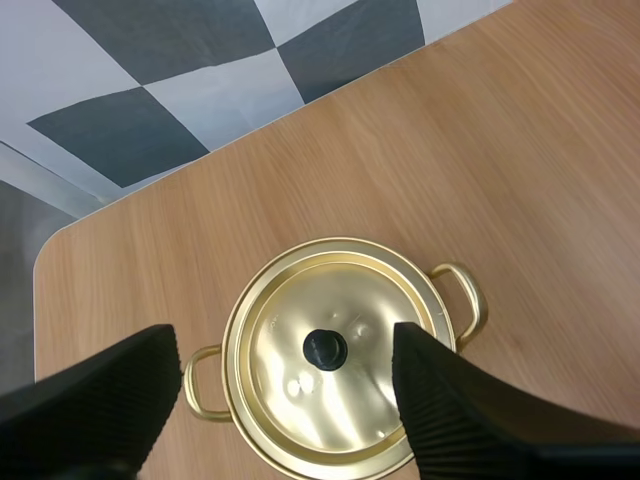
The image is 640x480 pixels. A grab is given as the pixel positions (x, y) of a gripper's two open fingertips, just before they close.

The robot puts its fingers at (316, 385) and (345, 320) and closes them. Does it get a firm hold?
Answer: Yes

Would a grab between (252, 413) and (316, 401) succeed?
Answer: No

